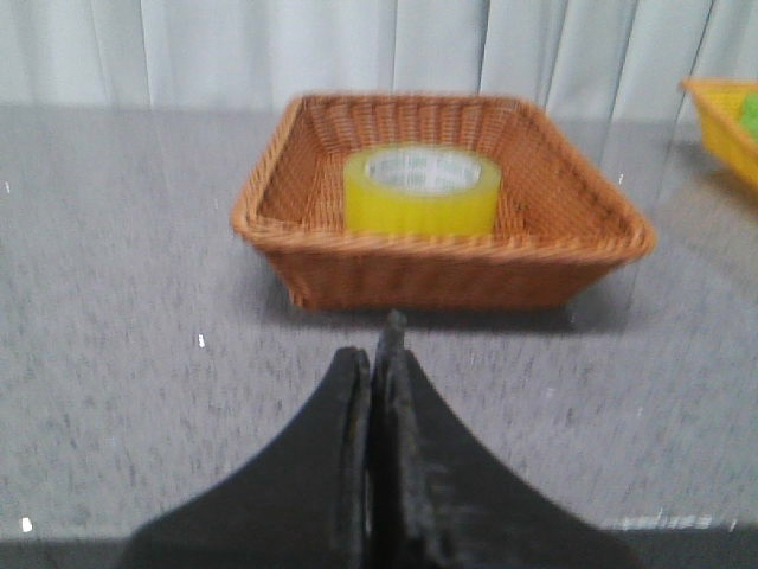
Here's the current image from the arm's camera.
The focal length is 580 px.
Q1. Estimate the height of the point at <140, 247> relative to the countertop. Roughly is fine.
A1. 0 mm

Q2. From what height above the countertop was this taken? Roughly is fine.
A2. 204 mm

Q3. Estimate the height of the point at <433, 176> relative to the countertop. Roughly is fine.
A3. 47 mm

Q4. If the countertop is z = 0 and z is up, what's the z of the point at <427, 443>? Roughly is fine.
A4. 147 mm

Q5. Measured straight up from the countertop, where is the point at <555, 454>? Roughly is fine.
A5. 0 mm

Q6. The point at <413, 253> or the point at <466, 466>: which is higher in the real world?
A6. the point at <466, 466>

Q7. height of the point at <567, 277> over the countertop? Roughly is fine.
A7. 40 mm

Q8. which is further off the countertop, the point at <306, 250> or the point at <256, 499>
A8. the point at <256, 499>

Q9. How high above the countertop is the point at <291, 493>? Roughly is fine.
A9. 152 mm

